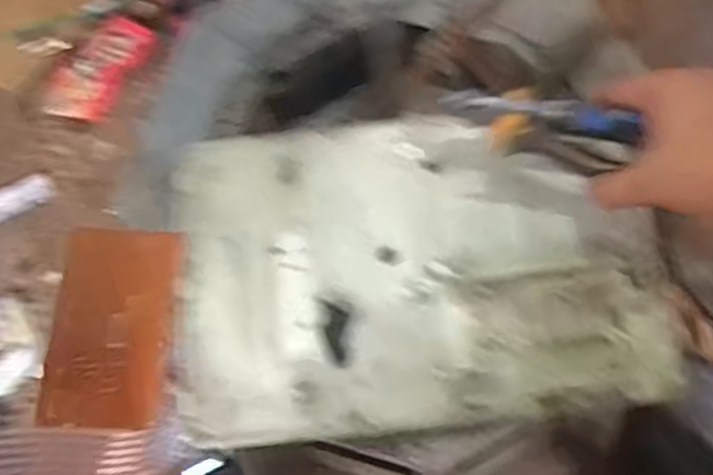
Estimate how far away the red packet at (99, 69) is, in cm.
99.3
